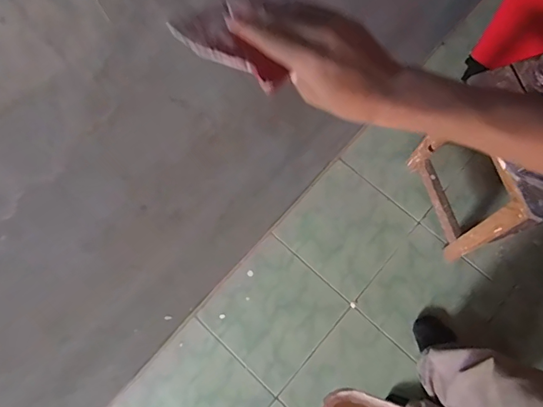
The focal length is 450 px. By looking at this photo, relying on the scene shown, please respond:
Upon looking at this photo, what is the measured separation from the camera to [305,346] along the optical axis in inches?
47.55

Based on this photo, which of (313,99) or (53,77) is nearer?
(53,77)

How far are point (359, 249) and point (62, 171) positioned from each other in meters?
0.928

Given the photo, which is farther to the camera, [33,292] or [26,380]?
[26,380]

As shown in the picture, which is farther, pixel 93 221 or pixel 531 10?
pixel 531 10

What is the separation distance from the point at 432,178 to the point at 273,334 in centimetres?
58.4

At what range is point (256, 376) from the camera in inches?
47.14

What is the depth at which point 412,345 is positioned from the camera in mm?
1169

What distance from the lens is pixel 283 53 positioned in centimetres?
36.1

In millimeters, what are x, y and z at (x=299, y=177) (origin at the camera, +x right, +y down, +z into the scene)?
(71, -65, 1086)

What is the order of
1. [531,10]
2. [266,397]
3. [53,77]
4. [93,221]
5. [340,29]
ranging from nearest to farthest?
[53,77], [340,29], [93,221], [531,10], [266,397]

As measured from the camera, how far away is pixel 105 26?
0.350 metres

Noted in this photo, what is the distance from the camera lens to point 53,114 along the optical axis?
378 millimetres

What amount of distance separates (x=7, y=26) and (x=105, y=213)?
0.907ft

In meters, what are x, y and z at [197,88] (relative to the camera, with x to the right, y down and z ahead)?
(-0.083, -0.132, 0.510)

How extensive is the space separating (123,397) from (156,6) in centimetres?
109.5

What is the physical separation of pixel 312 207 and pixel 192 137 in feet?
2.373

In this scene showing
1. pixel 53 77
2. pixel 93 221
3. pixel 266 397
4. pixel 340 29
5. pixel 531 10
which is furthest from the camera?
pixel 266 397

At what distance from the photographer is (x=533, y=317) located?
1143 mm

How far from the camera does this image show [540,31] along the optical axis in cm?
93.4

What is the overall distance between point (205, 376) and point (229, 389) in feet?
0.226

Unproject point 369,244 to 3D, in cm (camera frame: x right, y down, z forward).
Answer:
(27.5, 11.1, 124.2)

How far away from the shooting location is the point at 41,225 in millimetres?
475
